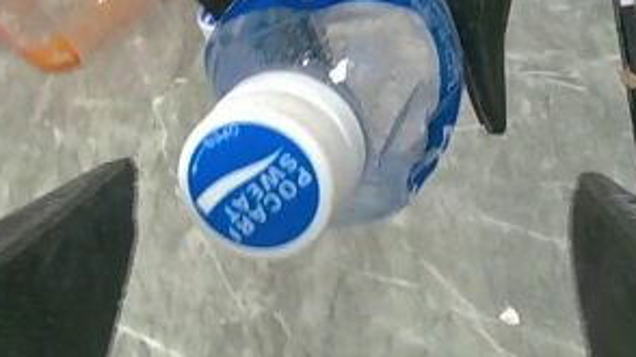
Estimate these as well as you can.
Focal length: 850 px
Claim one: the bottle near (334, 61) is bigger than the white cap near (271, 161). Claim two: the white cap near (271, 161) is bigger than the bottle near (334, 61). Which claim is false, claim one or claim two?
claim two
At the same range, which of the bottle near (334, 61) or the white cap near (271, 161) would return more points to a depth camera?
the bottle
